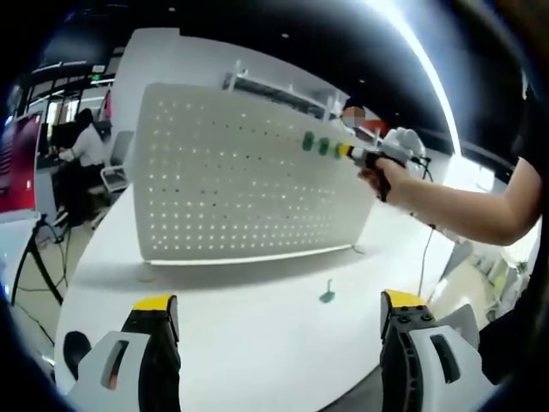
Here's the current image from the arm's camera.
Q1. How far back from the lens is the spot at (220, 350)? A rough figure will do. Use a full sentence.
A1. The camera sees the spot at (220, 350) at a depth of 8 inches.

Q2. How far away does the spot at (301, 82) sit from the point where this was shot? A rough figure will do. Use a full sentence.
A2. The spot at (301, 82) has a depth from the camera of 106 inches.

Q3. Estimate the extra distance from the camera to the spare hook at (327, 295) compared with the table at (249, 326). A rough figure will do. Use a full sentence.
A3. In this image, the spare hook at (327, 295) is behind the table at (249, 326) by roughly 4 inches.

